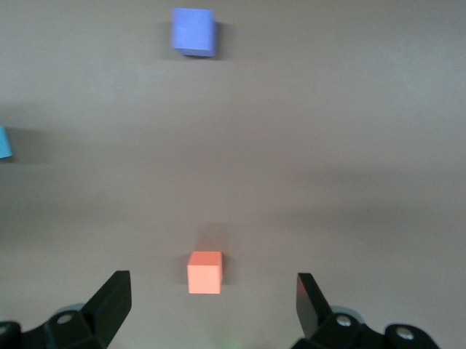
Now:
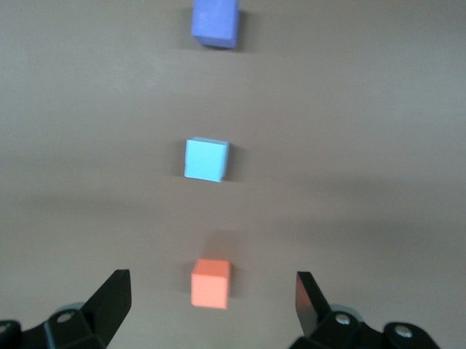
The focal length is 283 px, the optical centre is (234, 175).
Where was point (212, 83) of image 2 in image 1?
[194, 89]
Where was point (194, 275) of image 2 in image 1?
[188, 266]
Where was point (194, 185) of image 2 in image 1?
[183, 184]
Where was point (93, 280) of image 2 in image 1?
[95, 278]
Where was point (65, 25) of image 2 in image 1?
[54, 42]
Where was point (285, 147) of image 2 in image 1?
[265, 144]
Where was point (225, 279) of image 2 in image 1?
[218, 268]
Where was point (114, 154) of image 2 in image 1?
[108, 159]
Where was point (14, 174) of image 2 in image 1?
[12, 184]
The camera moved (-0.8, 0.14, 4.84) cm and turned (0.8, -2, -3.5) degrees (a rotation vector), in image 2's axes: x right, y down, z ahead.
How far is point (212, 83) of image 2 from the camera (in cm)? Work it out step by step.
Match in image 1: (194, 89)
Lens distortion: small
With the camera's turn undone = (194, 89) rotated by (-0.8, 2, 3.5) degrees = (209, 92)
Disparity in y = 92 - 83 = 9 px, too small to triangulate
Depth by eye ≈ 48.2 cm
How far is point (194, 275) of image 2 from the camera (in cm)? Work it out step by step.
Match in image 1: (188, 266)
Lens distortion: small
With the camera's turn undone = (188, 266) rotated by (-0.8, 2, 3.5) degrees = (192, 267)
Disparity in y = 267 - 275 = -8 px, too small to triangulate
Depth by eye ≈ 50.4 cm
